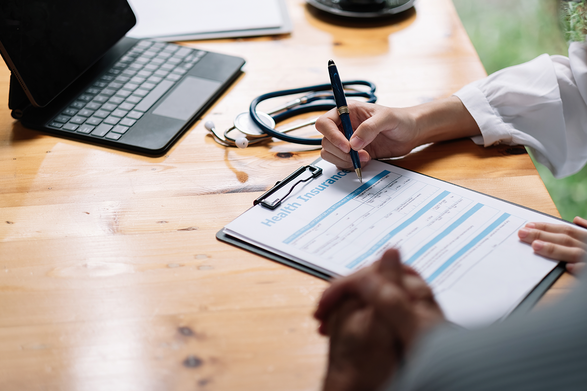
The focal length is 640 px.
Check if the health insurance form at (410, 226) is closer to camera than the stethoscope at (289, 109). Yes.
Let me know whether the clipboard at (305, 268) is farther from the camera than 300 mm. Yes.
Estimate the camera's range to the keyboard at (126, 90). Answer in mm. Digits only. 839
Which object, the surface at (406, 220) or the surface at (209, 9), has more distance to the camera? surface at (209, 9)
distance from camera to the surface at (259, 295)? Answer in mm. Digits only. 606
If you stretched a string from the health insurance form at (410, 226) straight to the keyboard at (126, 90), how long would it be? Answer in mm. Digits only. 421
I'm wondering how far the clipboard at (305, 268) is from the stethoscope at (289, 109). Answer in mm. Digits only. 285
How much distance lies between the surface at (345, 47) and the surface at (406, 220), point to point? Answer in mm. Digits only. 413
